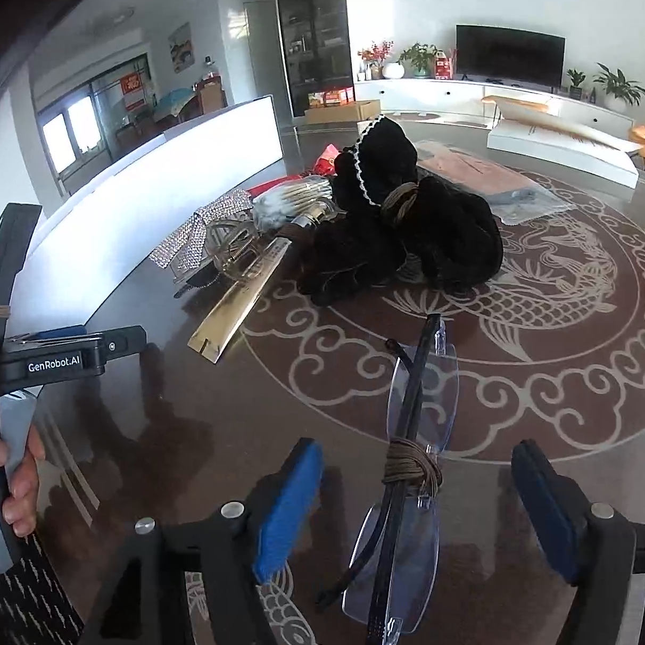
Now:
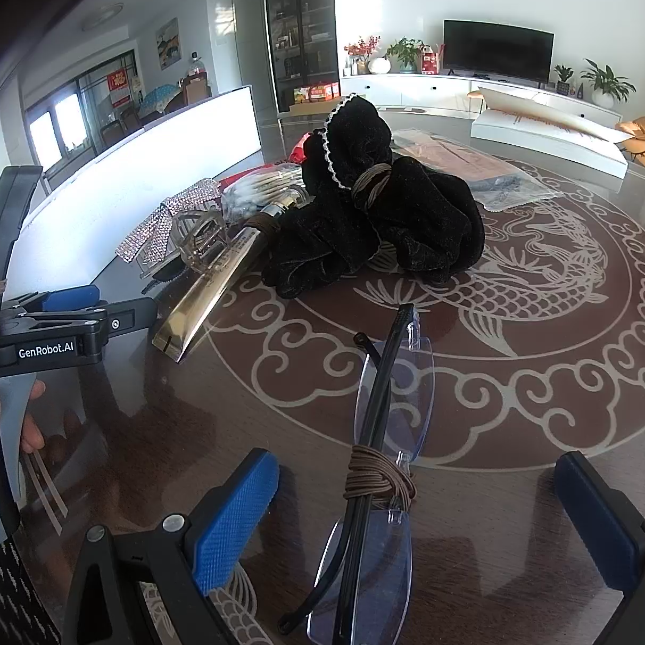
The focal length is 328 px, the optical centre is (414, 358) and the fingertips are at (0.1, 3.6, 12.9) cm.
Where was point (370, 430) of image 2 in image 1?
[405, 423]
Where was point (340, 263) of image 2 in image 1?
[370, 273]
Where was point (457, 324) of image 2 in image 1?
[478, 331]
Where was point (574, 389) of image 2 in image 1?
[583, 392]
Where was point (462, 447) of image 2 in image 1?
[482, 442]
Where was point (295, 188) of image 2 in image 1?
[323, 200]
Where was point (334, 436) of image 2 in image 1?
[368, 432]
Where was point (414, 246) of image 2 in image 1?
[440, 260]
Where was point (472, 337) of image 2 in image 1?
[491, 343]
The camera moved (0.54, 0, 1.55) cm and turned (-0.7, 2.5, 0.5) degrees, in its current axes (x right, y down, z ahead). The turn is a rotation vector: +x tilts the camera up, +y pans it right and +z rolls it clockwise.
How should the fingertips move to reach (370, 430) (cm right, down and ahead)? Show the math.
Same point in image 1: (405, 423)
Lens distortion: small
With the camera's turn undone = (405, 423) rotated by (0.7, -2.5, -0.5) degrees = (391, 419)
Disparity in x = 391 - 370 = 21 px
Pixels from centre = 391 - 414 = -23 px
Depth = (focal length * move right - pixels from centre * move ahead) / disparity = (328 * 0.54 - (-23) * 1.55) / 21 = (177.12 - (-35.65)) / 21 = 212.77 / 21 = 10.1 cm
Right of the camera = (x - centre x) * depth / focal length = (370 - 414) * 10.1 / 328 = -1.4 cm
Down from the camera = (y - centre y) * depth / focal length = (430 - 358) * 10.1 / 328 = 2.2 cm
From the fingertips = (right, down, depth) - fingertips = (-1.4, 2.2, 10.1) - (0.1, 3.6, 12.9) = (-1.5, -1.4, -2.8) cm
Would closing now pinch that exact spot? no
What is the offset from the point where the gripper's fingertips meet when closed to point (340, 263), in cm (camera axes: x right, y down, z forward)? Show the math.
Same point in image 1: (370, 273)
Lens distortion: too large to triangulate
Depth by eye: about 15.8 cm
Right of the camera: about -3.7 cm
Down from the camera: about -4.8 cm
From the fingertips = (right, down, depth) - fingertips = (-3.7, -4.8, 15.8) - (0.1, 3.6, 12.9) = (-3.8, -8.4, 2.9) cm
Would closing now pinch that exact spot? no
